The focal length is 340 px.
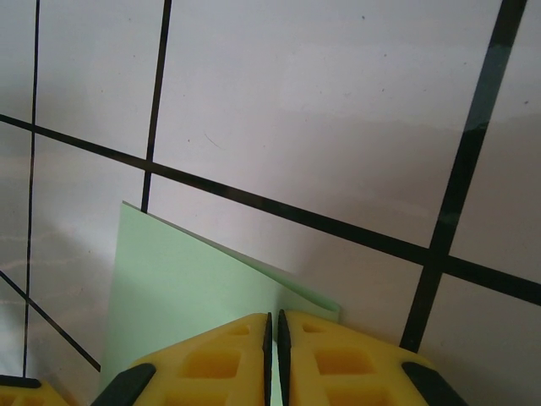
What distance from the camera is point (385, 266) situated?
78 mm

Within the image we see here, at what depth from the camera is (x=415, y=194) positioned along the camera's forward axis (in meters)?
0.073

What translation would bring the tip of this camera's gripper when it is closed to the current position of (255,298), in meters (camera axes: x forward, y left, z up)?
(0.006, 0.006, 0.007)

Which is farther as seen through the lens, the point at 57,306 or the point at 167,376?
the point at 57,306

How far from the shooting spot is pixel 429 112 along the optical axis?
7.0 centimetres

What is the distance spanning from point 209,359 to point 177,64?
9.2 cm

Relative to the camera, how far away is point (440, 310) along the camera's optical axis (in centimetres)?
7.2

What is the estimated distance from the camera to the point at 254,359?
0.215 ft

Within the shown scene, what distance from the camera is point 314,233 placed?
0.087 metres

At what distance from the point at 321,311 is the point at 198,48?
3.46 inches

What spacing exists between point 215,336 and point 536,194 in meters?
0.070

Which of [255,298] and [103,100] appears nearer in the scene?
[255,298]

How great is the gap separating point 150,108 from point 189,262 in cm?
5.7

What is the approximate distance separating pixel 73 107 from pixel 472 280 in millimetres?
166

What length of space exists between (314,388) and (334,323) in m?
0.024

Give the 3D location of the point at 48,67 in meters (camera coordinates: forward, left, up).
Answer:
(0.162, 0.108, 0.068)

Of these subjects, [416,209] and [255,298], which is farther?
[255,298]

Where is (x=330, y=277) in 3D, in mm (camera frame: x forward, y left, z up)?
(86, -15, -18)

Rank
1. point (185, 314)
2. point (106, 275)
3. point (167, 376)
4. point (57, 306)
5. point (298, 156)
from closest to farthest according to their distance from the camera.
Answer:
point (167, 376) < point (298, 156) < point (185, 314) < point (106, 275) < point (57, 306)

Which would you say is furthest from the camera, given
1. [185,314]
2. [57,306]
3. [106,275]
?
[57,306]

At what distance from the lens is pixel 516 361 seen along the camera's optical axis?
6.5 centimetres

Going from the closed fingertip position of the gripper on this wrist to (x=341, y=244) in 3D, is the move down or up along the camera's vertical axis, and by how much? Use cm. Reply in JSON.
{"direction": "up", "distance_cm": 2.5}

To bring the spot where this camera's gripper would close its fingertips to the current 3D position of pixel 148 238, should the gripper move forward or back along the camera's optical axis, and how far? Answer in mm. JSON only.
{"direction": "forward", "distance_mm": 34}

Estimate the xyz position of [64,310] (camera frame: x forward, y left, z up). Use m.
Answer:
(0.170, 0.106, -0.054)

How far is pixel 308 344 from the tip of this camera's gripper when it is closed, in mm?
24

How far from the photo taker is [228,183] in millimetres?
103

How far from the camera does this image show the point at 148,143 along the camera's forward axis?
123 millimetres
